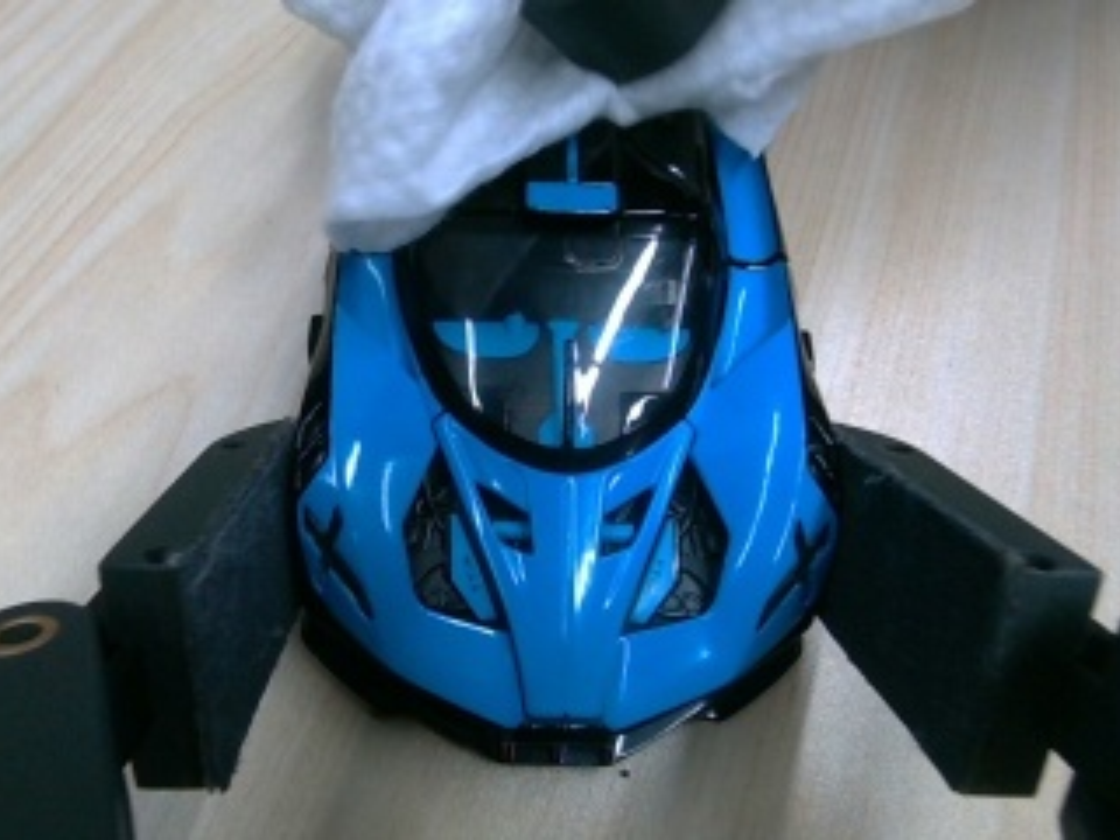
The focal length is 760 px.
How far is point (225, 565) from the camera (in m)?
0.068
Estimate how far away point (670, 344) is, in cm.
8.7
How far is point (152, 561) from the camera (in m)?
0.063
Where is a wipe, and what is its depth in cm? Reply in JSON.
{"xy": [463, 92], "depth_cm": 8.7}
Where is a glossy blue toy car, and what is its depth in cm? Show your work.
Pixel: (565, 523)
Endpoints: (296, 479), (825, 416)
Size in the image = sqrt((825 - 296)**2 + (479 - 416)**2) = 533 px
Real size ~ 5.9 cm
Depth = focal length * real size / size in the image = 760 * 5.9 / 533 = 8.4 cm
